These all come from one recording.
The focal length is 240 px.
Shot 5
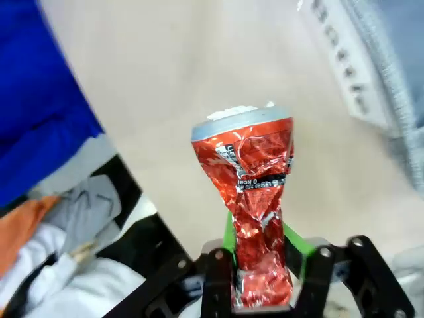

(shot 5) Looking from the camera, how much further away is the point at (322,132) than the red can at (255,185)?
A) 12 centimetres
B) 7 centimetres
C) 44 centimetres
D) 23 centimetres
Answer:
A)
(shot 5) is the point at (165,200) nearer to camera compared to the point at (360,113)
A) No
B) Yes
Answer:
A)
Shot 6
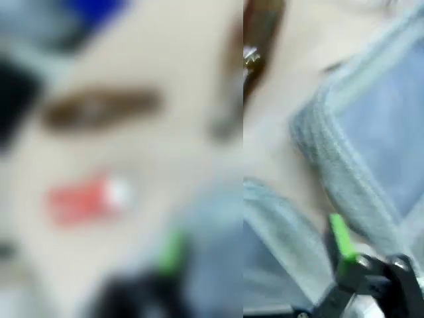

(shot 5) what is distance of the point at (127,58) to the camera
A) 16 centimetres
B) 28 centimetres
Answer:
B)
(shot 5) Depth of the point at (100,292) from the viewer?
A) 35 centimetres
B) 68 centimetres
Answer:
A)
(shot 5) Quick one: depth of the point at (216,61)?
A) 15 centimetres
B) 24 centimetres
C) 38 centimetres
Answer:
B)
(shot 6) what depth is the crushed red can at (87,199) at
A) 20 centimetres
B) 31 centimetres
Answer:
B)
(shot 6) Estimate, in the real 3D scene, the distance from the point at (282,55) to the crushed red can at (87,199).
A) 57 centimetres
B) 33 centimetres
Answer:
B)
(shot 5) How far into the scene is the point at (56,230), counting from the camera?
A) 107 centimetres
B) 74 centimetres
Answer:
B)
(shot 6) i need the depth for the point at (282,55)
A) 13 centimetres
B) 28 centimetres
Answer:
B)
